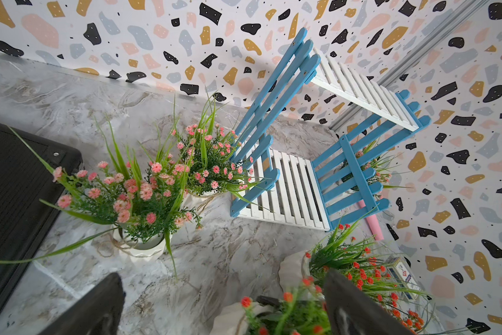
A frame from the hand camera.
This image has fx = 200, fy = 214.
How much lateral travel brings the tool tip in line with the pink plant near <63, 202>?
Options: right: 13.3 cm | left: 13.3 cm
left: 13.3 cm
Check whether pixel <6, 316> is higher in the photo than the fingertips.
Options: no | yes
no
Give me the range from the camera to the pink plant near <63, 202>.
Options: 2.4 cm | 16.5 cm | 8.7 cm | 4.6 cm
16.5 cm
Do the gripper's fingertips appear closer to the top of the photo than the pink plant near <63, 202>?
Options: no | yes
no
